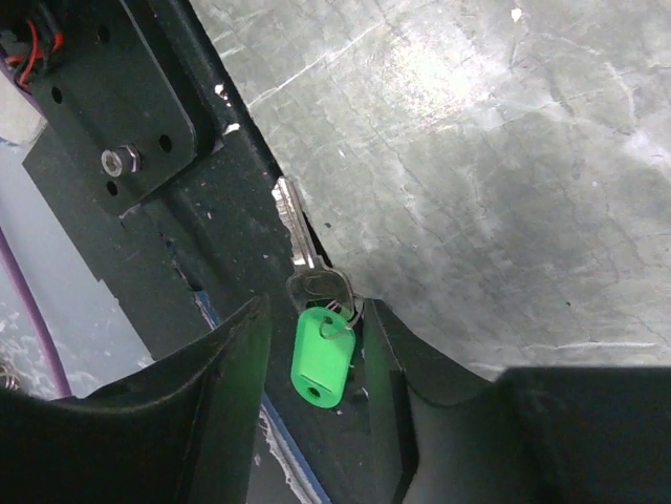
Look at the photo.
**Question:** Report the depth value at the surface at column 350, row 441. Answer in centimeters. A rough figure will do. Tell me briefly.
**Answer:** 18 centimetres, roughly.

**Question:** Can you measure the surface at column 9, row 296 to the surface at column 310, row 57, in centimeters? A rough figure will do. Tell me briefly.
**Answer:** Straight line: 26 centimetres.

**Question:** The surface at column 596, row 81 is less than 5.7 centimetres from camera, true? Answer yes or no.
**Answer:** no

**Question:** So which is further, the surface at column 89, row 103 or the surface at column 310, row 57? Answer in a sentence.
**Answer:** The surface at column 89, row 103 is farther.

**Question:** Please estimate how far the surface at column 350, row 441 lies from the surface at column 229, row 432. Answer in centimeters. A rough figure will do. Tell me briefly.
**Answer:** Roughly 10 centimetres.

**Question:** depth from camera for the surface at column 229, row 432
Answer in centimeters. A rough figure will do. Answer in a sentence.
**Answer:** The depth is 9 centimetres.

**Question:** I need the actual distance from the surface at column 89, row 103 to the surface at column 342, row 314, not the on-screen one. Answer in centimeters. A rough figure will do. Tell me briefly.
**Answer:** Roughly 12 centimetres in a straight line.

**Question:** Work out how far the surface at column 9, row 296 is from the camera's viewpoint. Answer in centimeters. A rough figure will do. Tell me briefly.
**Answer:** Around 28 centimetres.

